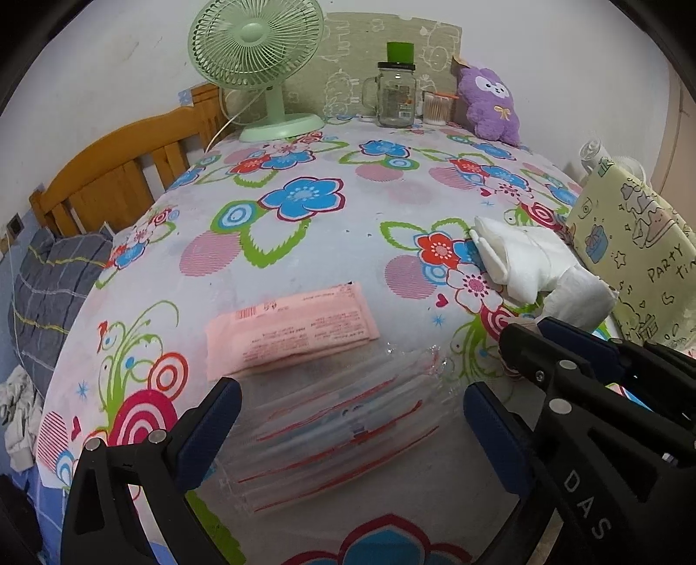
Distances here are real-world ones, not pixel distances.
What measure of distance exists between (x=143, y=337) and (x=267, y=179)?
22.1cm

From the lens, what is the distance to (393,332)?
0.142 meters

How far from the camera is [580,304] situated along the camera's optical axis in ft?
0.352

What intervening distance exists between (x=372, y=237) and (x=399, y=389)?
4.60 inches

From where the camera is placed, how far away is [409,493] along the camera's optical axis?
8.9 cm

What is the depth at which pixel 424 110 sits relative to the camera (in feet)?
1.563

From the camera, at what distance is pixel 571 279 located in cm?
11.5

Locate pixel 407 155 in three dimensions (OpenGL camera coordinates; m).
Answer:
(0.077, 0.203, -0.320)

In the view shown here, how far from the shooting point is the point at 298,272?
0.569 feet

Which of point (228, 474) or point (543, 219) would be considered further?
point (543, 219)

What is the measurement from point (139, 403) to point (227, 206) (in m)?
0.203

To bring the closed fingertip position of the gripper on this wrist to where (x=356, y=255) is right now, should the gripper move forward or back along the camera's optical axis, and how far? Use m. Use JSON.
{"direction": "forward", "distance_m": 0.052}

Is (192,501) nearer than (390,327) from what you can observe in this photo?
Yes

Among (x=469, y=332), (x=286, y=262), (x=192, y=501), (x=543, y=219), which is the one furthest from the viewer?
(x=543, y=219)

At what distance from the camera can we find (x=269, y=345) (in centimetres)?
12.8

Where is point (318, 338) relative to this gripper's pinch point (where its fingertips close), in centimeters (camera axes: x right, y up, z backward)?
(-1.6, 1.8, 0.0)

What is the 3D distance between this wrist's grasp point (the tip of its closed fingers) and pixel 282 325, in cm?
4.2

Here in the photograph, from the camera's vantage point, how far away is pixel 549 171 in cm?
34.9

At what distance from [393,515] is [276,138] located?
51.7 cm

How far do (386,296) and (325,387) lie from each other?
0.066m

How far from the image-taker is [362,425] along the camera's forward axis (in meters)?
0.110

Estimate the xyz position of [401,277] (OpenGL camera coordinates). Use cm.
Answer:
(3.2, 1.6, -16.8)

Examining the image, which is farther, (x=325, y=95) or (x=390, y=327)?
(x=325, y=95)

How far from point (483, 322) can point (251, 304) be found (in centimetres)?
13.9

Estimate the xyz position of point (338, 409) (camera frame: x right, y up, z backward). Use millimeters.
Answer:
(-6, -48, -116)

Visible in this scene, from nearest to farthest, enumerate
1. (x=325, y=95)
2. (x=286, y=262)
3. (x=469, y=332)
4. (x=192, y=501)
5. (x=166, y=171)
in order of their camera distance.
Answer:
1. (x=192, y=501)
2. (x=469, y=332)
3. (x=286, y=262)
4. (x=325, y=95)
5. (x=166, y=171)

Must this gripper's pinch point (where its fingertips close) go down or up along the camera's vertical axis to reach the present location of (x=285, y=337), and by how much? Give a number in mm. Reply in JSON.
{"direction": "up", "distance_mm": 18}
